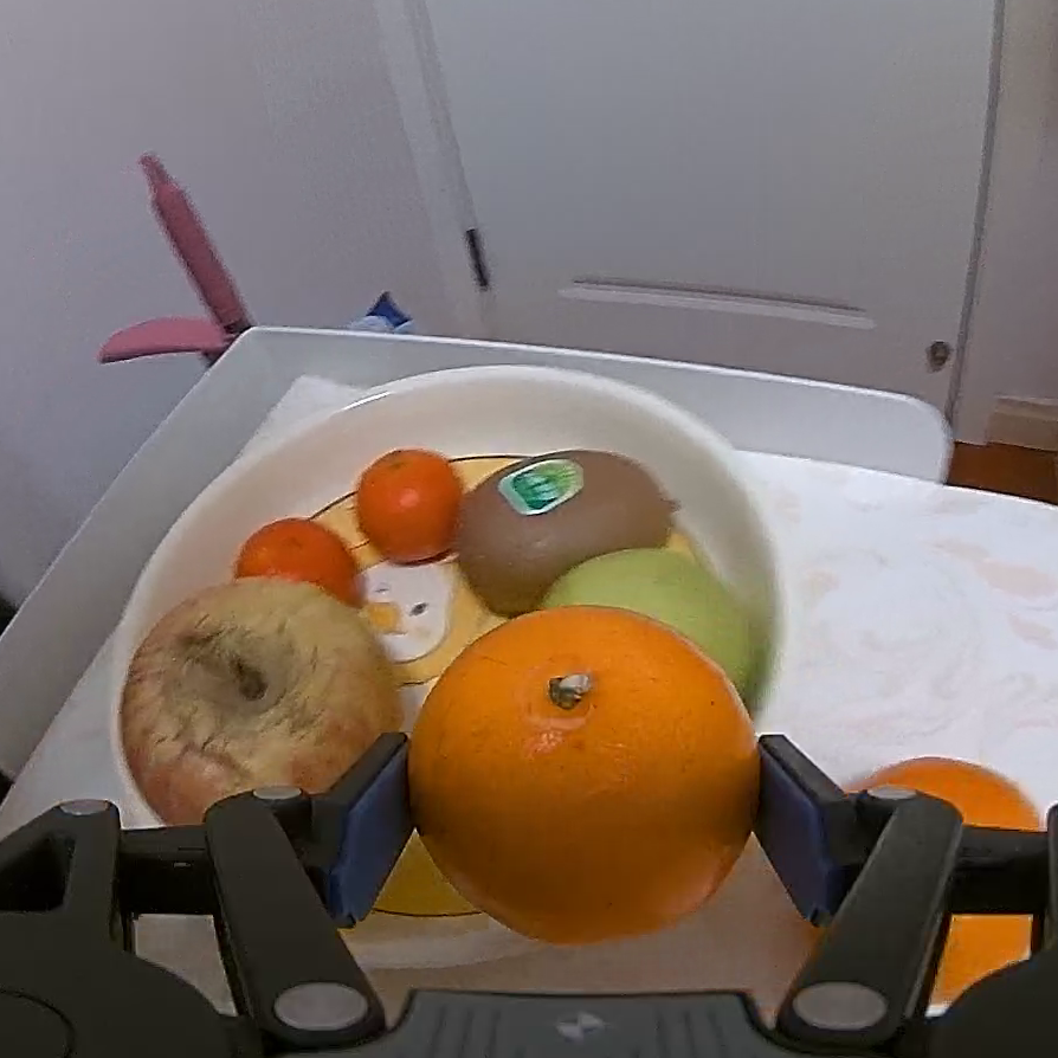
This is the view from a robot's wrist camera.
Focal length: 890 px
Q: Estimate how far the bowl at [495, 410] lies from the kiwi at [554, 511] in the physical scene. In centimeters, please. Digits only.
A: 7.4
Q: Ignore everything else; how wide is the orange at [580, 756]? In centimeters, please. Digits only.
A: 5.1
